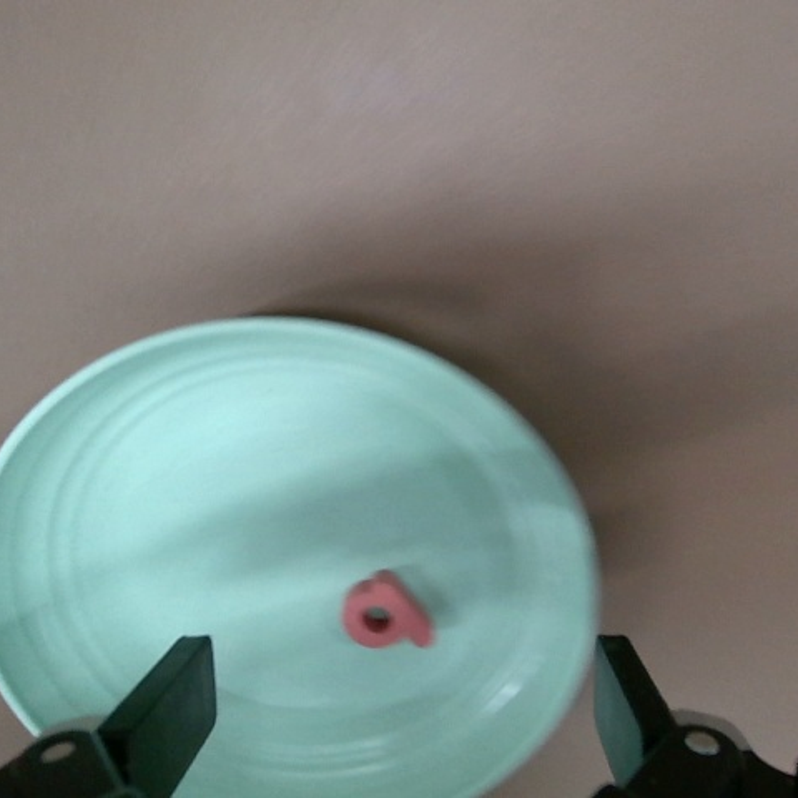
1. Needed: the hand-frame displacement taking the fingertips to the green plate seen at (226, 472). A rough figure will do.
6 cm to the left; 4 cm up; 5 cm forward.
